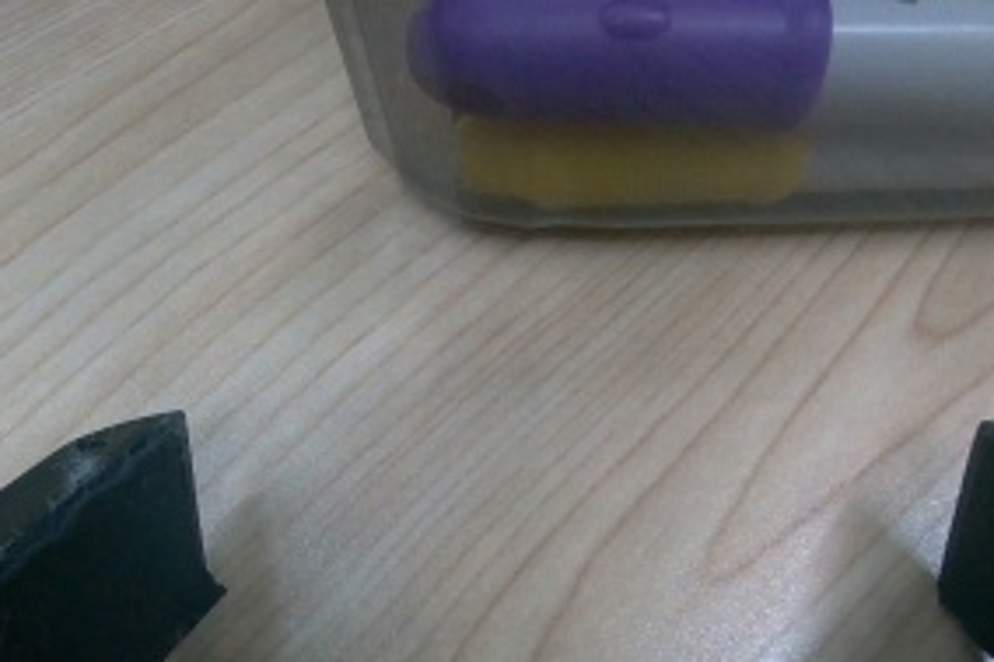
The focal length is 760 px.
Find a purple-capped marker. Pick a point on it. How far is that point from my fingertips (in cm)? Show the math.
Where the fingertips would meet: at (565, 471), depth ≈ 11.4 cm
Purple-capped marker: at (677, 61), depth ≈ 8.7 cm
Ahead = object depth - fingertip depth = 8.7 - 11.4 = -2.7 cm
Right of the fingertips ≈ 1.1 cm
Down from the fingertips ≈ -4.9 cm
Distance = sqrt(ahead^2 + right^2 + down^2) = sqrt((-2.7)^2 + 1.1^2 + (-4.9)^2) = 5.7 cm
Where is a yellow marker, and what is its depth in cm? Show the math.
Location: (565, 166)
Edge pixels: (458, 160), (801, 177)
Apparent size = sqrt((801 - 458)^2 + (177 - 160)^2) = 343 px
Real size ≈ 4.9 cm
Distance = focal length * real size / apparent size = 760 * 4.9 / 343 = 10.9 cm
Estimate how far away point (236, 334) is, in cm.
11.2
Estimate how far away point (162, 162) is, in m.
0.125
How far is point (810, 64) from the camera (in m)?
0.088
